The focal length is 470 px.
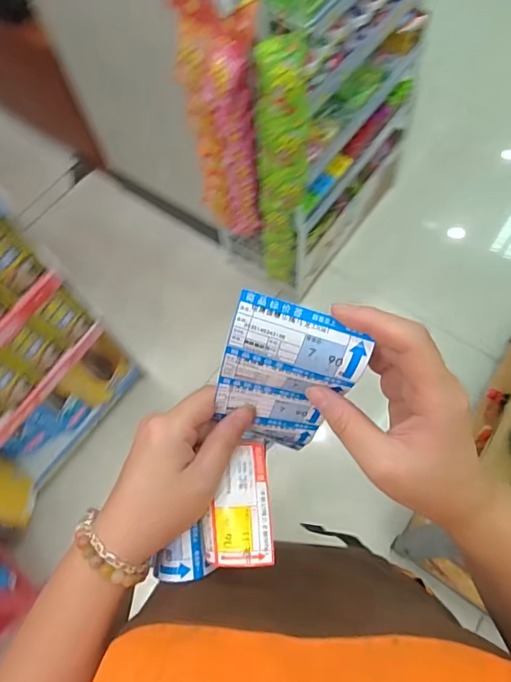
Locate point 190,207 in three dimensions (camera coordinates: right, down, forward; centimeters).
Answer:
(-24.8, -51.1, 178.6)

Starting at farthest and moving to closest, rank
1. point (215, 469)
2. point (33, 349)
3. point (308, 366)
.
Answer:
point (33, 349) → point (215, 469) → point (308, 366)

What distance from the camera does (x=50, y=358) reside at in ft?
3.62

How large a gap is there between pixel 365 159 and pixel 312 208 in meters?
0.28

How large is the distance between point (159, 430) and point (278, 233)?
1071 millimetres

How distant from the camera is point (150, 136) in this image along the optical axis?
1.62 meters

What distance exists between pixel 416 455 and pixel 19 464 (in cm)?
128.1

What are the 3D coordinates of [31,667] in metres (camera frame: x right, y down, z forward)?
(-0.142, 0.208, 0.297)

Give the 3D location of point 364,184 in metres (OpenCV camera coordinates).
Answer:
(0.353, -0.506, 1.508)

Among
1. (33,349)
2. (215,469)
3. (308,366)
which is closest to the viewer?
(308,366)

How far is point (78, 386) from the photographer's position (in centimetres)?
131.2

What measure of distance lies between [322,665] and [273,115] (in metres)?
0.90

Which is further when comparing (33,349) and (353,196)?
(353,196)

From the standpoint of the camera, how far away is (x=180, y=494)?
0.30 metres

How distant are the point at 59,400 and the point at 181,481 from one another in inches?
43.95

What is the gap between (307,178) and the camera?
1.06m

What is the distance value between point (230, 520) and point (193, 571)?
0.160 ft

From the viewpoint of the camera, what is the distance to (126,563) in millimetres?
298

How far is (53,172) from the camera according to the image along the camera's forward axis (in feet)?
6.14

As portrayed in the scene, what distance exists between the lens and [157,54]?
1.44 m

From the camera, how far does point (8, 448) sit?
1.26 metres

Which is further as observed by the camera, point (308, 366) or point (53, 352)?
point (53, 352)

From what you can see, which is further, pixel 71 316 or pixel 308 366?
pixel 71 316
